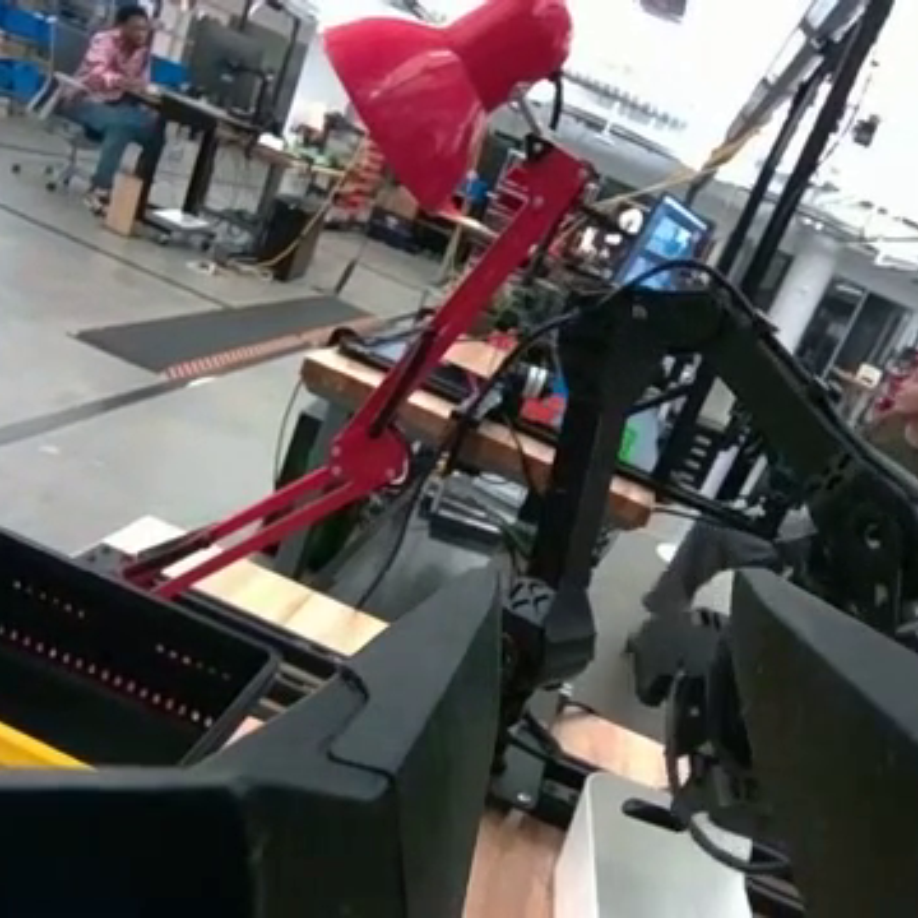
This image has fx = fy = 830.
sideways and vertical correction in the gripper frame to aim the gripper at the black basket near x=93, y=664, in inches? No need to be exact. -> 9 left; 7 down
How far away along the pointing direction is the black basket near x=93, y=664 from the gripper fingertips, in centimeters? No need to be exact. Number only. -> 24
